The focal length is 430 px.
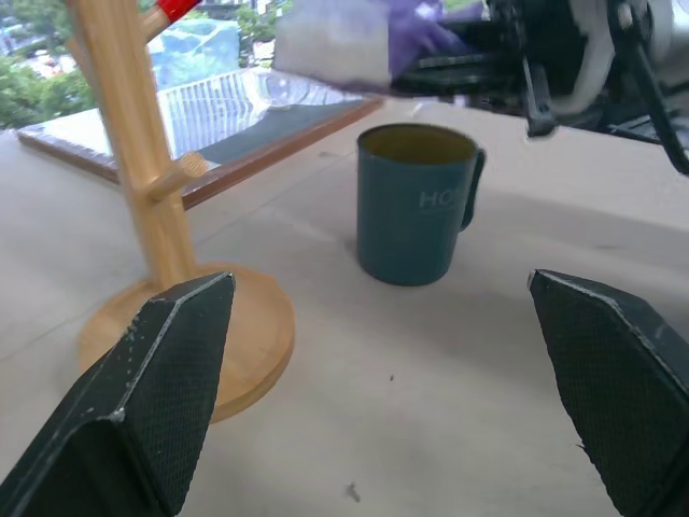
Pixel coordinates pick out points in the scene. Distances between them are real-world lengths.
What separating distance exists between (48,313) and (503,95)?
298 mm

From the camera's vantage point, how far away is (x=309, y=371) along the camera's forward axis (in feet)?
0.769

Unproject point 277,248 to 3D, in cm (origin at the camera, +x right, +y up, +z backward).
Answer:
(-5.2, 1.0, -33.6)

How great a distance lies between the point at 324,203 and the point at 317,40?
198 mm

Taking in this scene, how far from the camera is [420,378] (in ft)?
0.755

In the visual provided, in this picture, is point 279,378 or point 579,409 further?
point 279,378

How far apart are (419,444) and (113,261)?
0.253 metres

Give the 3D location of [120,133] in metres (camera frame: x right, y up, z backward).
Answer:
(-0.094, 0.054, -0.178)

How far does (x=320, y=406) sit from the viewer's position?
0.704 ft

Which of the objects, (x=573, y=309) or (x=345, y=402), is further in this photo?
(x=345, y=402)

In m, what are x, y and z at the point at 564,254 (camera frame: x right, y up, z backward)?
(0.170, 0.005, -0.325)

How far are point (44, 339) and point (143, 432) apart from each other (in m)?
0.241

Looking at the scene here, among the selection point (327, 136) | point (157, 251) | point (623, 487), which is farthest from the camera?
point (327, 136)

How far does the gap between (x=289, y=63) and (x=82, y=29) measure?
0.101m

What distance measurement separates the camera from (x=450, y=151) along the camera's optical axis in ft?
0.925

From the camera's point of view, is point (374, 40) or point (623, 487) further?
point (374, 40)

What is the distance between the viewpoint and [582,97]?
19.9 centimetres

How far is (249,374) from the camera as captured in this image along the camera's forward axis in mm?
220

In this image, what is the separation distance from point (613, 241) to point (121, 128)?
35.4 centimetres

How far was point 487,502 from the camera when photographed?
0.174 metres

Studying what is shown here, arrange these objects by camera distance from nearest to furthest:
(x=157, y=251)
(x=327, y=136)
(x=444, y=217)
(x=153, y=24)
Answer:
(x=153, y=24)
(x=157, y=251)
(x=444, y=217)
(x=327, y=136)

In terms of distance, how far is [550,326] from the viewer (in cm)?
8.8

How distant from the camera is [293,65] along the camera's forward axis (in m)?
0.225
